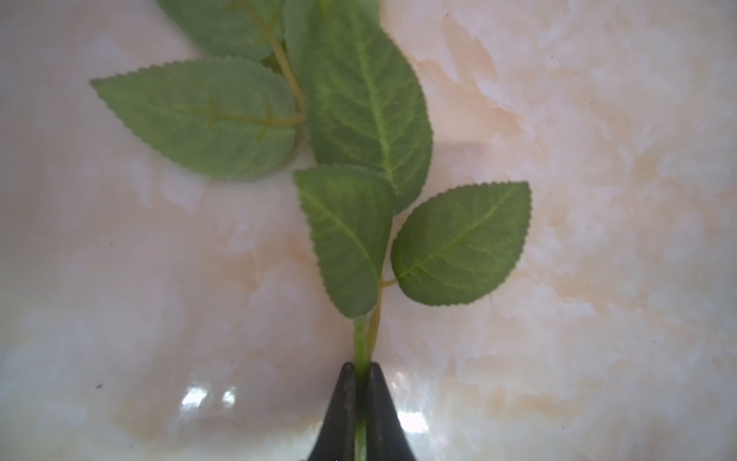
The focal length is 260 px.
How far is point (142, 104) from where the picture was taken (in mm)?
66

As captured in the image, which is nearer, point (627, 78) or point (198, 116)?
point (198, 116)

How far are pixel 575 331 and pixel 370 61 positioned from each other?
5.33 inches

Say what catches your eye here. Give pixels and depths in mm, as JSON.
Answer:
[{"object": "leaves", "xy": [371, 100], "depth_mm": 74}]

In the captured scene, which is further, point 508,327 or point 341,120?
point 508,327

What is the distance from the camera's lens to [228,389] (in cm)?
9.0

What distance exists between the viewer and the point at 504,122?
0.343 feet

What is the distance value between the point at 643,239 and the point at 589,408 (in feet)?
0.256

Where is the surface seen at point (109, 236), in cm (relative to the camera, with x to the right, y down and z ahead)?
(-7.9, 0.2, 8.1)

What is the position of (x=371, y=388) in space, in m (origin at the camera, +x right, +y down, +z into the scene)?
(0.004, 0.045, 0.078)

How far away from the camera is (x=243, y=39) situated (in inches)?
3.18

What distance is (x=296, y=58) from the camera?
0.262 feet

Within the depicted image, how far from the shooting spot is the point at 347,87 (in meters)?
0.072

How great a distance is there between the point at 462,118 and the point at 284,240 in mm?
81

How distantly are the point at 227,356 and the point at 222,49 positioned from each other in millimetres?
93

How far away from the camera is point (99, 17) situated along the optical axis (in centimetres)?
7.8

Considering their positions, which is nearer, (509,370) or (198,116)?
(198,116)

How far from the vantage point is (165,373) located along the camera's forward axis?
0.086 m
